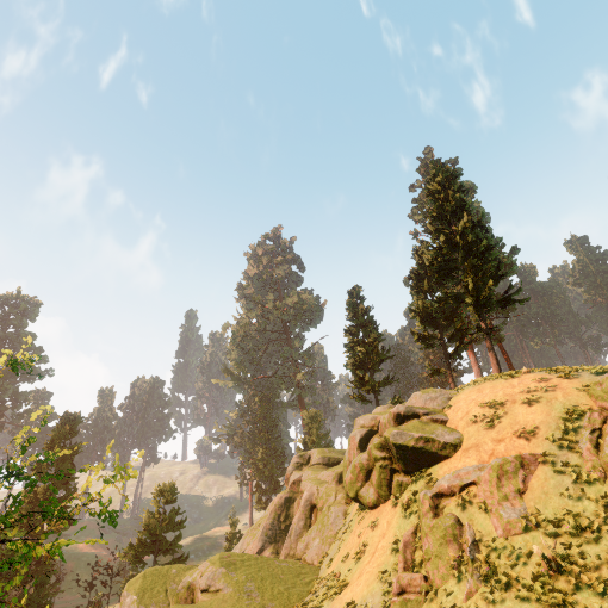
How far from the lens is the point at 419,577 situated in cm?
1181

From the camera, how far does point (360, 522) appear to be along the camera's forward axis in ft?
60.8

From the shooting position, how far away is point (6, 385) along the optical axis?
258 feet

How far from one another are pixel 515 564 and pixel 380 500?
24.8 ft

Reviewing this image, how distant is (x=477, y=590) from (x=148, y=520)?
3765cm

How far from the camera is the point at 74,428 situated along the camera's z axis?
52.9m

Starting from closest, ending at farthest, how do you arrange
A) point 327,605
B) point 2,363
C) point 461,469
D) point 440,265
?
point 2,363 < point 461,469 < point 327,605 < point 440,265

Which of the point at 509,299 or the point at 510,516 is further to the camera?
the point at 509,299

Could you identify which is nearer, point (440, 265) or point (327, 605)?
point (327, 605)

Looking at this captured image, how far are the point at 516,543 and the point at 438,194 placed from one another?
72.0ft

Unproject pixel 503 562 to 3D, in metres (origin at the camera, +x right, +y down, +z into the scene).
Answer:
(5.60, 7.20, 10.41)

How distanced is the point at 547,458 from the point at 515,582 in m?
3.98

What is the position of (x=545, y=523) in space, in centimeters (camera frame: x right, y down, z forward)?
(688, 624, 1054)

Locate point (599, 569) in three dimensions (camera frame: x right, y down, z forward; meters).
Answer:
(7.02, 6.29, 8.76)

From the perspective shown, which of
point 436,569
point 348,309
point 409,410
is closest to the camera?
point 436,569

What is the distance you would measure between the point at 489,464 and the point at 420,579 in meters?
4.30

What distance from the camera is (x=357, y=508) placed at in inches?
820

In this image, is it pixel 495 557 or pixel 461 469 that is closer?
pixel 495 557

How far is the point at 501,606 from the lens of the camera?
9.42 meters

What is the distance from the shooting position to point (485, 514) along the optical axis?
11963 millimetres

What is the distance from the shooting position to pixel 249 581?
725 inches

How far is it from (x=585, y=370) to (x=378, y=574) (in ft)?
38.3

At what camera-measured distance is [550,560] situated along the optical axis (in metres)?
9.32
